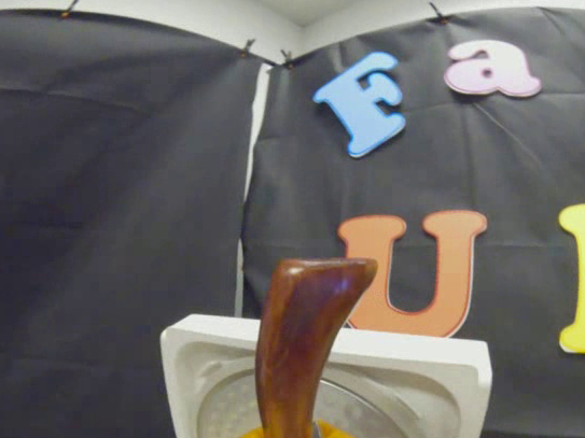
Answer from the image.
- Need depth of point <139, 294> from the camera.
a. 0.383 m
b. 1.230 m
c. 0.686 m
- c
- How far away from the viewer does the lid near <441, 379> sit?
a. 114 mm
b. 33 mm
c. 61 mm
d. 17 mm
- a
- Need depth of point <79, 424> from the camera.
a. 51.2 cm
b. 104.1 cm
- a
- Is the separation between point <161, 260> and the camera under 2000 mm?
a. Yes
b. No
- a
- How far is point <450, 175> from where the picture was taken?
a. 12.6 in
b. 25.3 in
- b
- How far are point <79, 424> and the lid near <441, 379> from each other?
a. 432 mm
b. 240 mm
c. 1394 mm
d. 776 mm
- d
